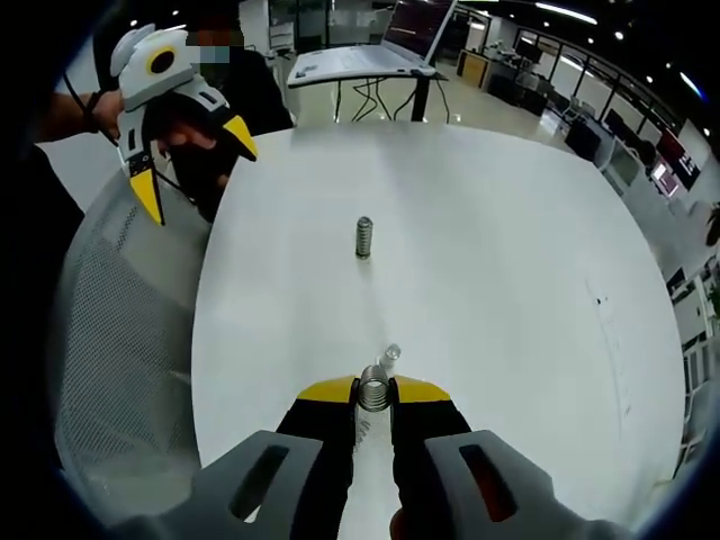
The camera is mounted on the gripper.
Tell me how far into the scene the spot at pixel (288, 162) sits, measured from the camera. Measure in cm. 36.5 cm.
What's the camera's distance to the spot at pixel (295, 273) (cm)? Approximately 26.0 cm.
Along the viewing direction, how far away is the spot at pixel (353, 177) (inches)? Somewhere near 13.6 in.
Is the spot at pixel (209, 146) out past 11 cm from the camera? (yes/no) Yes.
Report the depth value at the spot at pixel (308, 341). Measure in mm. Its depth is about 223 mm.
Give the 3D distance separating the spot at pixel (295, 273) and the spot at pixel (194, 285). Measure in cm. Around 15.7 cm.
